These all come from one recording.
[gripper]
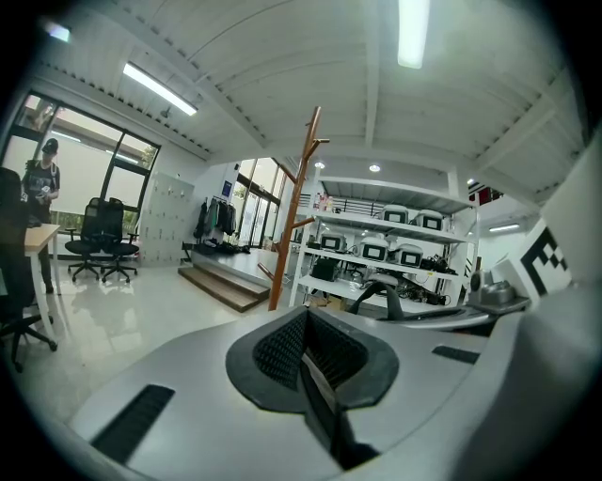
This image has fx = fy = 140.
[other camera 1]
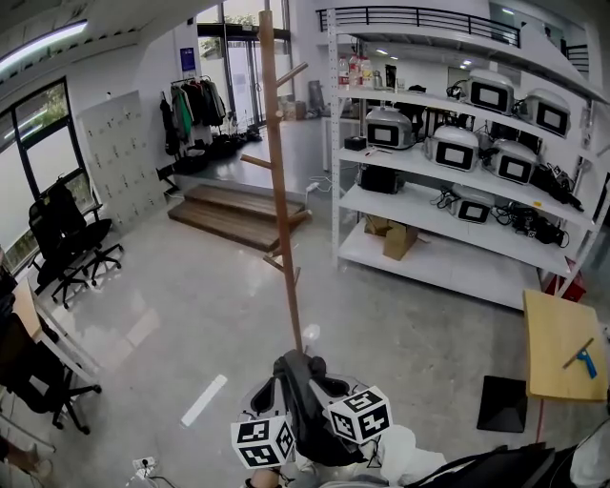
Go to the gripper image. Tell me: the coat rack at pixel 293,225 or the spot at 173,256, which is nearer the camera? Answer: the coat rack at pixel 293,225
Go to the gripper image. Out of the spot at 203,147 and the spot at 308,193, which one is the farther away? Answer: the spot at 308,193
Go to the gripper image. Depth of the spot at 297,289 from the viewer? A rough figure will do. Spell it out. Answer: two hundred fourteen centimetres
